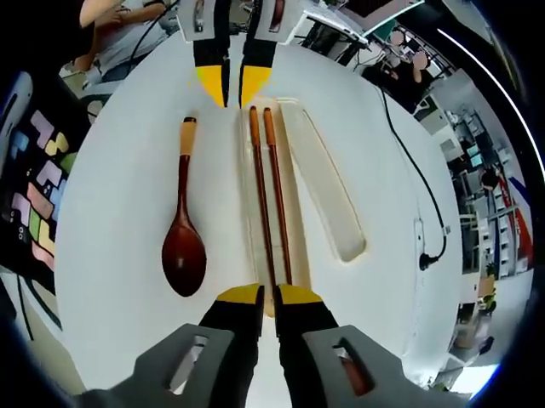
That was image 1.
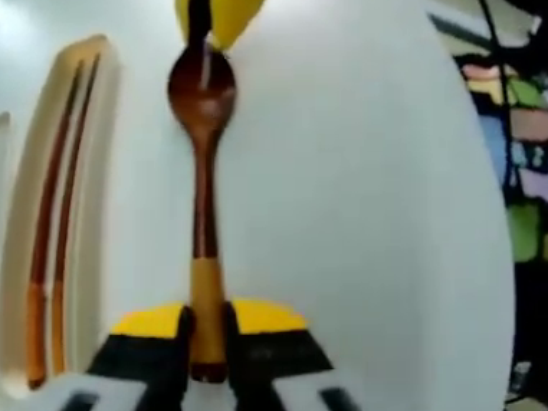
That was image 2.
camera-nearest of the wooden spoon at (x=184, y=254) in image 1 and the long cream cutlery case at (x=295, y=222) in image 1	The wooden spoon
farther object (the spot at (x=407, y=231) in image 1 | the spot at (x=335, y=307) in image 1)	The spot at (x=407, y=231) in image 1
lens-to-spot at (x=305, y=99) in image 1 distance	256 millimeters
